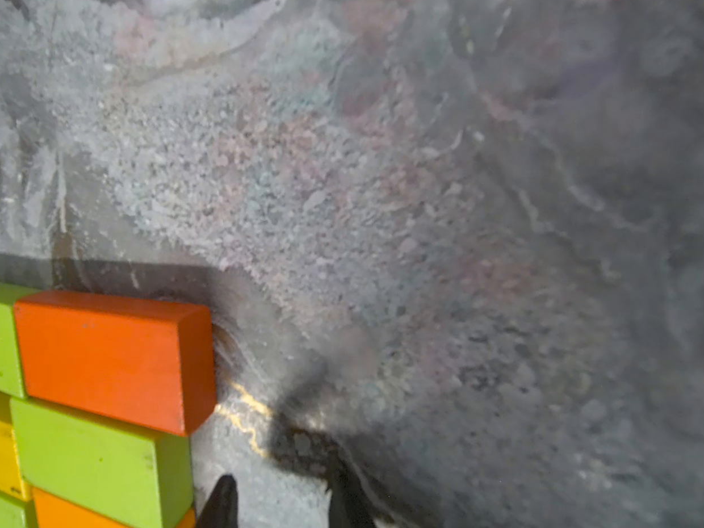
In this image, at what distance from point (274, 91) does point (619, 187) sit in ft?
0.223

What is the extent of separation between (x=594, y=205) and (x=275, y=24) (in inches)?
2.79

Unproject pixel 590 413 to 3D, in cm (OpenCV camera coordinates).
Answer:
(4.6, 2.8, 8.3)

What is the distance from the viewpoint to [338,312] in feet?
0.296

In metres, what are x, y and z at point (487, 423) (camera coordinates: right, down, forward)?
(0.028, 0.032, 0.088)

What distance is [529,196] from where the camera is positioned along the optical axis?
79 mm

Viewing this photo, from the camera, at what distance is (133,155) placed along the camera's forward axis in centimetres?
9.4

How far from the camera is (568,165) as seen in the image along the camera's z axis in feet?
0.251

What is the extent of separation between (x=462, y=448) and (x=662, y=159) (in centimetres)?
6.3

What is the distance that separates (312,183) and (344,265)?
0.019m

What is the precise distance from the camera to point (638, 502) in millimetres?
84

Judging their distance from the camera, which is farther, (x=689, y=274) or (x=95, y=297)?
(x=95, y=297)

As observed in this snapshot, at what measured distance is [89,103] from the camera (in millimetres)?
95

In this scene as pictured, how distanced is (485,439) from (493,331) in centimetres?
2.3

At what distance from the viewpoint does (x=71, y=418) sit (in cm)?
9.4

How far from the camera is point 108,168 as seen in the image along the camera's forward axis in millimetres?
97

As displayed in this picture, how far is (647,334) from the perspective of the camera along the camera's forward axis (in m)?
0.078

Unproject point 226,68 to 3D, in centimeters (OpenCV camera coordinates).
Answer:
(-2.9, -4.2, 8.6)
